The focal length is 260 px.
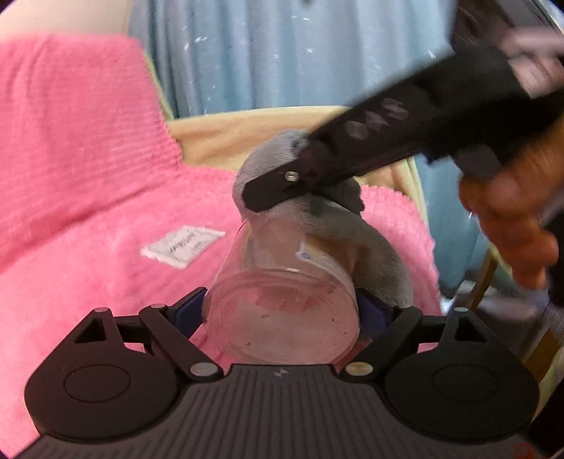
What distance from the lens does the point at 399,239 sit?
30.1cm

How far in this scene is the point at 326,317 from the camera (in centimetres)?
10.7

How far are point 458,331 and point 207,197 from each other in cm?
42.8

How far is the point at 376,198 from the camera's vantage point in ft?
1.432

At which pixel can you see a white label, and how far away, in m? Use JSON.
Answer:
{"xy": [183, 245], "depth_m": 0.285}

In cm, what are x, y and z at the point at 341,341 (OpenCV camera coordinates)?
(2.6, 5.1, 11.0)

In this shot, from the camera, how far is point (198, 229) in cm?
32.5

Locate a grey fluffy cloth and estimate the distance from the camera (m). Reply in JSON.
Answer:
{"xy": [353, 226], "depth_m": 0.128}

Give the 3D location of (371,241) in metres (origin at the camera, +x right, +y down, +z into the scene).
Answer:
(0.044, 0.006, 0.127)

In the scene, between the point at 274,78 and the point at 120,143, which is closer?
the point at 120,143

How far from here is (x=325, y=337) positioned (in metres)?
0.110

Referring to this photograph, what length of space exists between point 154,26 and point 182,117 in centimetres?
35.2

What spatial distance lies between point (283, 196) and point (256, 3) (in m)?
0.742

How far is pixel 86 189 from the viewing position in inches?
14.55

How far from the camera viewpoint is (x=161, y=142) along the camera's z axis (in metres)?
0.571

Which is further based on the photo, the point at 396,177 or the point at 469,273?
the point at 469,273

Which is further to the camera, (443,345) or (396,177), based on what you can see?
(396,177)

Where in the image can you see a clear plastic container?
(282, 304)

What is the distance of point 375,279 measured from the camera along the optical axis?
12.2 cm

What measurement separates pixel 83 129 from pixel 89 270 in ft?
1.029

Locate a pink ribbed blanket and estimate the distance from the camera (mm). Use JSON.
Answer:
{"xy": [88, 230], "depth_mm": 334}
